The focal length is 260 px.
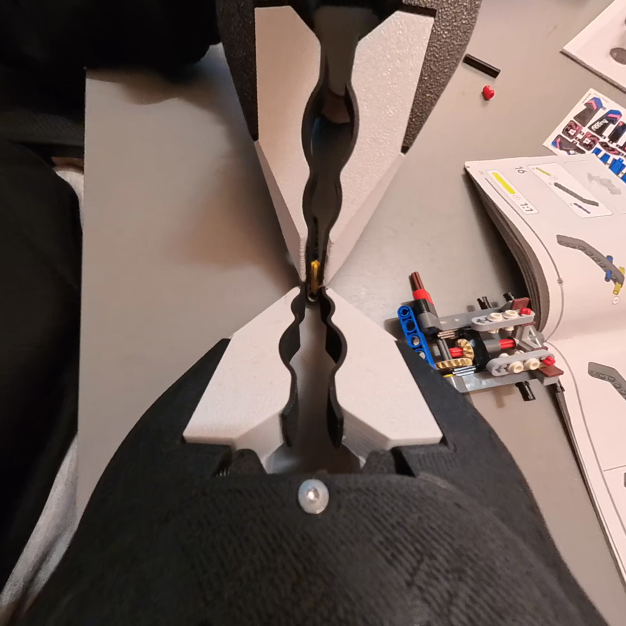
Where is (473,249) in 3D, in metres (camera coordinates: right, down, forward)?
(0.104, -0.041, 0.170)

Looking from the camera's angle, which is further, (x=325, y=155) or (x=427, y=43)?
(x=325, y=155)

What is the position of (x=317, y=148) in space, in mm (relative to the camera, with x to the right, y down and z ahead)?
(3, -115, 184)

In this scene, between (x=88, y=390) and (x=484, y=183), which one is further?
(x=484, y=183)

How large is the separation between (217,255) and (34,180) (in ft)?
0.463

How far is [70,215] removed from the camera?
17.9 cm

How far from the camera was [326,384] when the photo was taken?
14.2 centimetres

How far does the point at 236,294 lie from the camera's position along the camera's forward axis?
15.3cm

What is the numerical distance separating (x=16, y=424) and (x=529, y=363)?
9.79 inches

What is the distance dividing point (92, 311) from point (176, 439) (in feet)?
0.410

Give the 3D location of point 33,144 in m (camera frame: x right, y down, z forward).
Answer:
(-0.227, -0.137, 0.213)

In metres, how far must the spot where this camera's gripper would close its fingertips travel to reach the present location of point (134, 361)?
0.104

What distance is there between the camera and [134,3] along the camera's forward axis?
15.6 centimetres

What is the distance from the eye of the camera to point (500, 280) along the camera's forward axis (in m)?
0.165

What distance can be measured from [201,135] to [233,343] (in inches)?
6.65

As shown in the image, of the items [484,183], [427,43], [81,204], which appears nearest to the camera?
[427,43]

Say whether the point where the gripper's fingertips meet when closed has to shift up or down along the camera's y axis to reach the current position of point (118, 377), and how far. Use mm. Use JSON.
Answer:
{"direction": "down", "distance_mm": 48}

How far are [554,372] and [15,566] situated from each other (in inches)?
11.37

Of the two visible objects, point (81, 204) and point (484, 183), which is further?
point (81, 204)

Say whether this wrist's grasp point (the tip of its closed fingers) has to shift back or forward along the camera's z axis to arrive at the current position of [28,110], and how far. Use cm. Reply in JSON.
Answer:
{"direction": "forward", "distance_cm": 6.5}

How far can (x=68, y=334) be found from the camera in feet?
0.489

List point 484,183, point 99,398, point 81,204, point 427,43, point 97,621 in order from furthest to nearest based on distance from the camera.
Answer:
1. point 81,204
2. point 484,183
3. point 99,398
4. point 427,43
5. point 97,621

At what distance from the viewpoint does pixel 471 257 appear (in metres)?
0.169

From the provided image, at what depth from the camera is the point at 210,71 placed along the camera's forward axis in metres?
0.198

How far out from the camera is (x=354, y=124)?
0.104 meters

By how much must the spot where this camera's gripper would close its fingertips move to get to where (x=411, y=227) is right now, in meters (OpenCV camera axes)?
(0.064, -0.041, 0.020)

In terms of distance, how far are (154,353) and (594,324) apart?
248 mm
